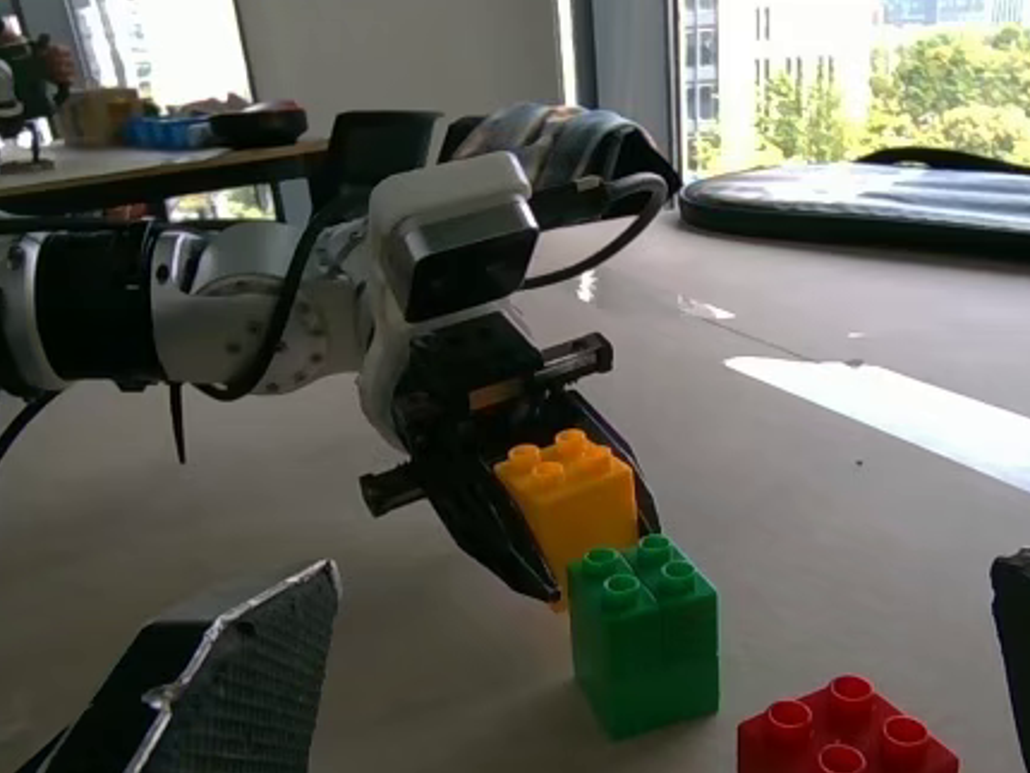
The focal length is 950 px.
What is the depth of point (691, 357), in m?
0.529
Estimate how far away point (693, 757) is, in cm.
24.6
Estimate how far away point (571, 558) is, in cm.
28.2
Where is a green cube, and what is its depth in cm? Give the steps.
Position in the image: (640, 601)
Edge pixels: (637, 545), (653, 729)
Size in the image = sqrt((653 - 637)^2 + (729 - 545)^2) = 185 px
Actual size ≈ 4.9 cm
Distance = focal length * actual size / size in the image = 950 * 4.9 / 185 = 25.2 cm
